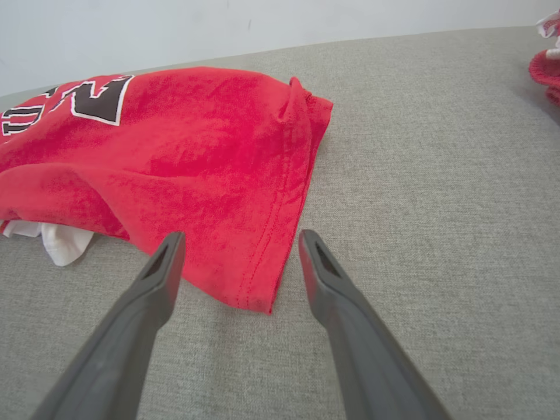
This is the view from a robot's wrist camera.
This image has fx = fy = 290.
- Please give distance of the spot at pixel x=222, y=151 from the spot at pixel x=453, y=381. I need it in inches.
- Approximately 6.8 inches
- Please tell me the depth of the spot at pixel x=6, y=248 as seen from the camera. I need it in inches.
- Approximately 7.3 inches
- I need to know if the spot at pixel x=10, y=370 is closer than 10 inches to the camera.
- Yes
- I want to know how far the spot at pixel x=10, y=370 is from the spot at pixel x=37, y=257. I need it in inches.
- Approximately 2.9 inches
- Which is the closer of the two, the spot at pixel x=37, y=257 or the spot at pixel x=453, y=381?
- The spot at pixel x=453, y=381
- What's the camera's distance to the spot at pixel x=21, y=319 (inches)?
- Approximately 6.1 inches
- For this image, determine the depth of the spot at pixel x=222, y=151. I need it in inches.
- Approximately 7.4 inches
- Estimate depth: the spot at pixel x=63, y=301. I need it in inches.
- Approximately 6.3 inches
